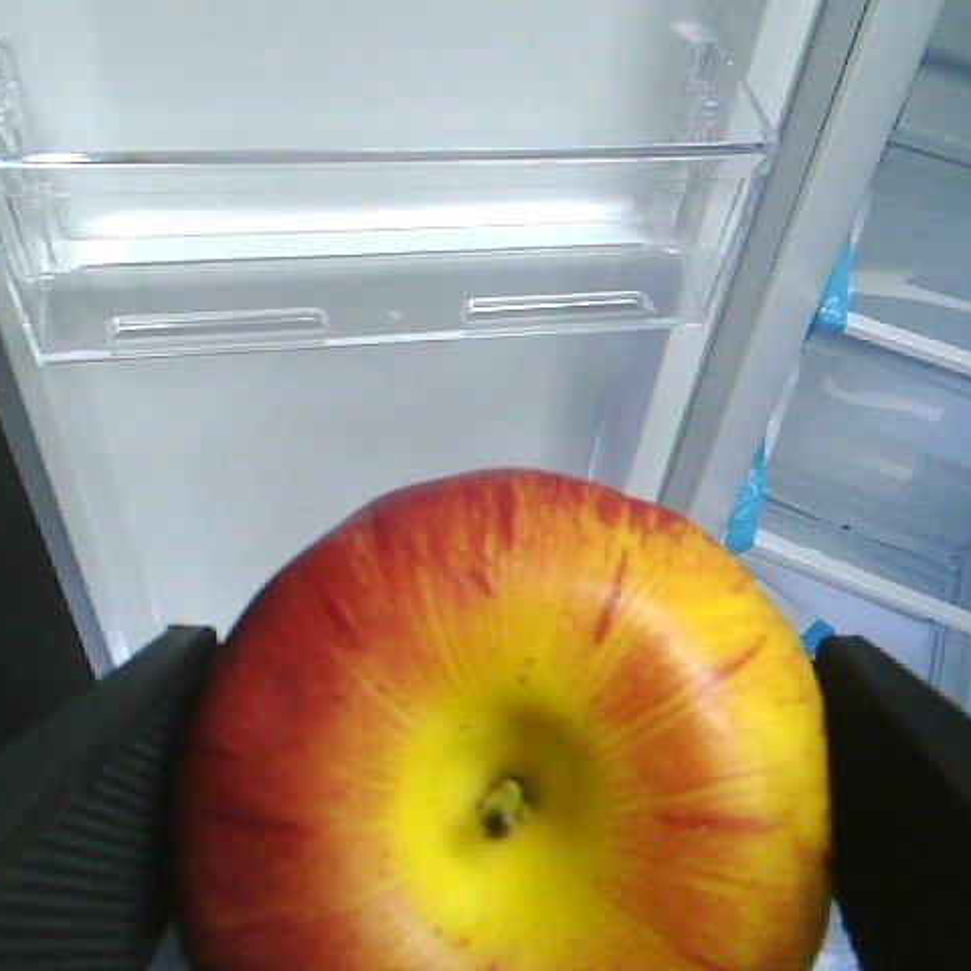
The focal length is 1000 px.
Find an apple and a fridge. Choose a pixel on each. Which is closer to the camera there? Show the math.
Apple: pixel (508, 733), depth: about 9.6 cm
Fridge: pixel (796, 272), depth: about 58.6 cm
Comparison: 9.6 < 58.6
Answer: apple
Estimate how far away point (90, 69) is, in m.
0.353
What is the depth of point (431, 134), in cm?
39.7
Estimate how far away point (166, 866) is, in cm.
9.8
